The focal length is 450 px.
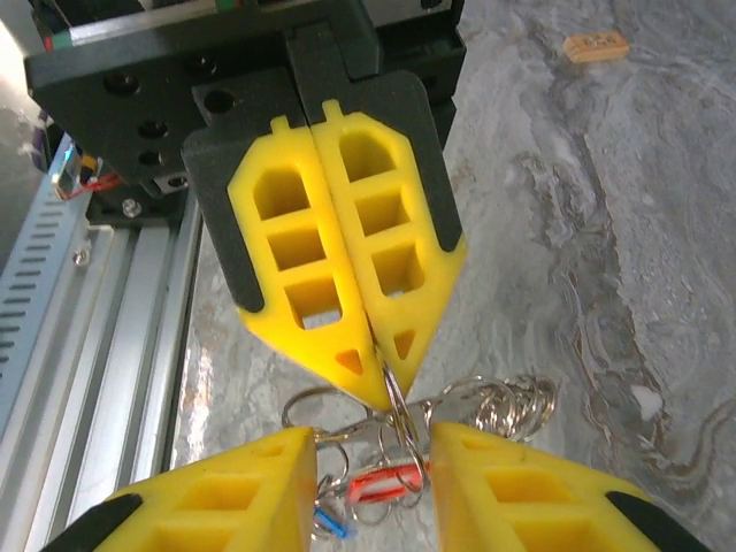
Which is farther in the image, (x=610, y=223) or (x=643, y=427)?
(x=610, y=223)

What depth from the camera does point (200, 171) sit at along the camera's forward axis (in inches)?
3.52

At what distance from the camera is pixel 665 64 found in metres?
0.479

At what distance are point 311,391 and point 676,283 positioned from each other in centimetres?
27.6

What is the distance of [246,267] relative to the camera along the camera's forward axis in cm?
9.0

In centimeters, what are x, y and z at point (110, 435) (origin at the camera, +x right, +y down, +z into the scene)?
(-15.1, 9.3, 26.1)

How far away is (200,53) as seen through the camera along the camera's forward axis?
91mm

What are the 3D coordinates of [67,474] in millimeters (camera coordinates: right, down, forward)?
(-169, 111, 248)

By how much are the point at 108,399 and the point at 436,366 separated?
0.204 m

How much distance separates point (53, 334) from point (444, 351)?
257 mm

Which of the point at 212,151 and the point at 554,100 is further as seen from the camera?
the point at 554,100

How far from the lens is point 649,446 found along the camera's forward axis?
26.6 centimetres

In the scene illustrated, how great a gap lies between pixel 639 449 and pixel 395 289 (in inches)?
9.56

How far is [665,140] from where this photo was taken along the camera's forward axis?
0.413 meters

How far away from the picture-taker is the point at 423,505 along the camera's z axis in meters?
0.246

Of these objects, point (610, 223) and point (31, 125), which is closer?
point (610, 223)

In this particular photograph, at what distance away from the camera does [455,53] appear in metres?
0.123

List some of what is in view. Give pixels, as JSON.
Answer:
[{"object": "keys", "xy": [385, 484]}]
